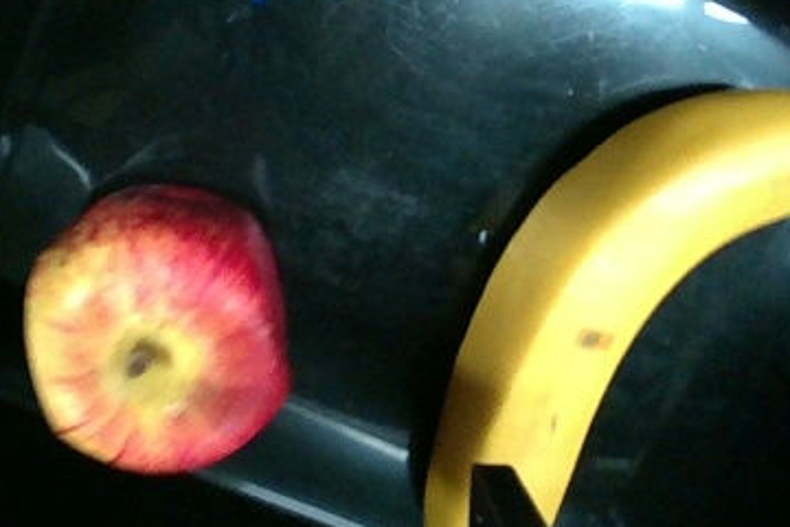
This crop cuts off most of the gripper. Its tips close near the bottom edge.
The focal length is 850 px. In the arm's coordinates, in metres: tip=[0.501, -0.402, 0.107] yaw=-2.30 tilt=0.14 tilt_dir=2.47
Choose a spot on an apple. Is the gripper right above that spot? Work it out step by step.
Apple: pixel (159, 328)
Where the gripper would land: (228, 407)
Gap right in the image ≈ -0.016 m
Gap up in the image ≈ 0.021 m
Image right, in the arm's axes = (cos(yaw), sin(yaw)) = (cos(-2.30), sin(-2.30)) = (-0.666, -0.746)
Image up, in the arm's axes = (-sin(yaw), cos(yaw)) = (0.746, -0.666)
Move = gap right × image right + gap up × image up = -0.016 × (-0.666, -0.746) + 0.021 × (0.746, -0.666) = (0.026, -0.002) m
Goal = tip + move = (0.501, -0.402) + (0.026, -0.002) = (0.527, -0.404) m
Length of the move = √(0.026² + (-0.002)²) = 0.026 m
Lined up (within 0.02 m)? 0.026 ≥ 0.02, so no
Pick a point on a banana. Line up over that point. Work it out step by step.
Banana: pixel (617, 290)
Where the gripper would land: (228, 407)
Gap right in the image ≈ 0.104 m
Gap up in the image ≈ 0.018 m
Image right, in the arm's axes = (cos(yaw), sin(yaw)) = (cos(-2.30), sin(-2.30)) = (-0.666, -0.746)
Image up, in the arm's axes = (-sin(yaw), cos(yaw)) = (0.746, -0.666)
Move = gap right × image right + gap up × image up = 0.104 × (-0.666, -0.746) + 0.018 × (0.746, -0.666) = (-0.056, -0.090) m
Goal = tip + move = (0.501, -0.402) + (-0.056, -0.090) = (0.445, -0.492) m
Length of the move = √((-0.056)² + (-0.090)²) = 0.106 m
Lined up already (within 0.02 m)? 0.106 ≥ 0.02, so no
